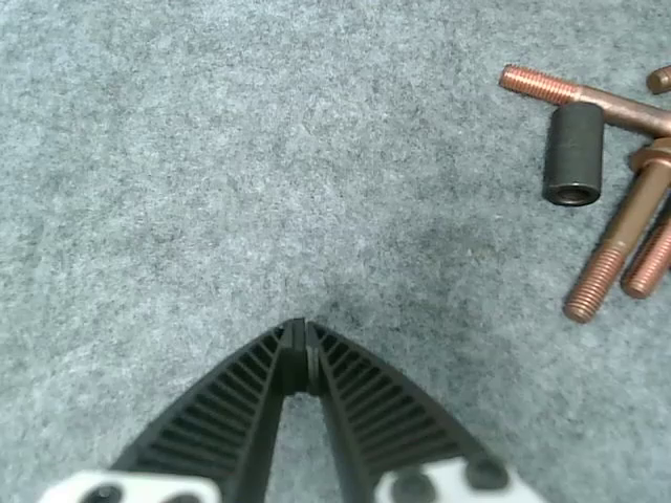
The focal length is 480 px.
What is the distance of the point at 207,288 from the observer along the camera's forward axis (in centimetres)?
14.5

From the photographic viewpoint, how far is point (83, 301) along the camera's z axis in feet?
0.468

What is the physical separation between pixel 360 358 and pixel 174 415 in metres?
0.040

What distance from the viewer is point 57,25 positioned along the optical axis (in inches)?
6.50

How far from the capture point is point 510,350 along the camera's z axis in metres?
0.142

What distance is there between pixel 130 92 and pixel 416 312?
4.67 inches

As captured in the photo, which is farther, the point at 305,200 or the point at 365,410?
the point at 305,200

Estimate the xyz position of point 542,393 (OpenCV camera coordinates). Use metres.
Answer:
(0.062, 0.042, 0.138)

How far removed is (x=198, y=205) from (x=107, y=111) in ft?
0.148

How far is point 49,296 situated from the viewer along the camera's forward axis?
0.468ft

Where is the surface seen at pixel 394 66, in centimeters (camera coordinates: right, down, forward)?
(2.4, -6.3, 16.7)

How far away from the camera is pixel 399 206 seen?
15.4 cm

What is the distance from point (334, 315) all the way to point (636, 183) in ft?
0.343

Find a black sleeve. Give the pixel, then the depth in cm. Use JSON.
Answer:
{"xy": [575, 153], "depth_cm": 14.6}

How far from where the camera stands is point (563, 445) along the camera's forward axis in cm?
13.8

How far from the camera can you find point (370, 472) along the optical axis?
0.078 m

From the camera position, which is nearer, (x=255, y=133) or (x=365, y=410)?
(x=365, y=410)

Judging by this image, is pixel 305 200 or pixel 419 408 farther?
pixel 305 200
